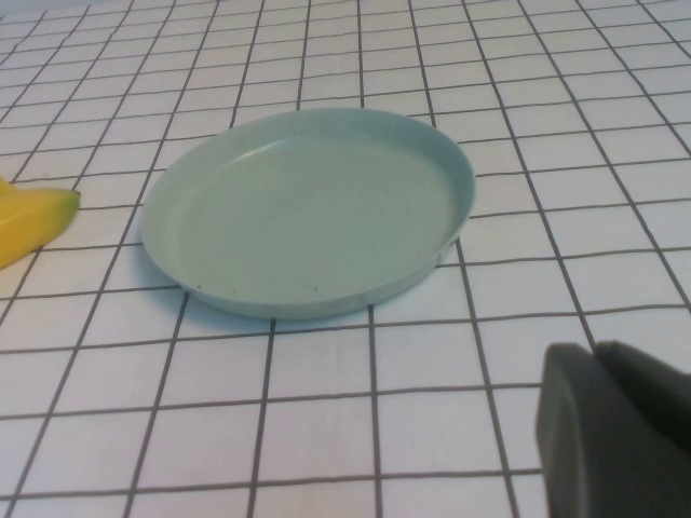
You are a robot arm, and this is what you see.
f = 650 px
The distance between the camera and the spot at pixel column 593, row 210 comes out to 36.4cm.
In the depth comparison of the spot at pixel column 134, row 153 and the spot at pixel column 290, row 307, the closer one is the spot at pixel column 290, row 307.
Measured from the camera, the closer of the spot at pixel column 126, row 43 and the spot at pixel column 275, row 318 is the spot at pixel column 275, row 318.
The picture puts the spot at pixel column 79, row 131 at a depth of 49.7cm.
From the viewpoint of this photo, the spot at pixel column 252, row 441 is 26.8cm away.
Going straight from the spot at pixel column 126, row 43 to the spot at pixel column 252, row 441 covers 48.7cm.
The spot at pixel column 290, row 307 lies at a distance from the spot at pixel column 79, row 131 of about 29.1cm.
